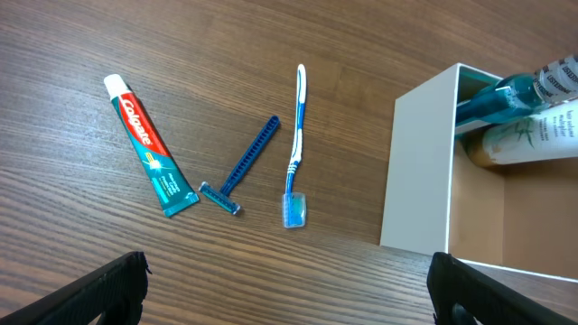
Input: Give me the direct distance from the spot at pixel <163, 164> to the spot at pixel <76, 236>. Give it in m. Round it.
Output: ~0.10 metres
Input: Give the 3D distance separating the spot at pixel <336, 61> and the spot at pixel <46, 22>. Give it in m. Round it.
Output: ~0.31 metres
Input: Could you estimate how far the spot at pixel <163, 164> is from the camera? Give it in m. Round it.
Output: ~0.28 metres
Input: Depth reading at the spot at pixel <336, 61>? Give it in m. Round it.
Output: ~0.36 metres
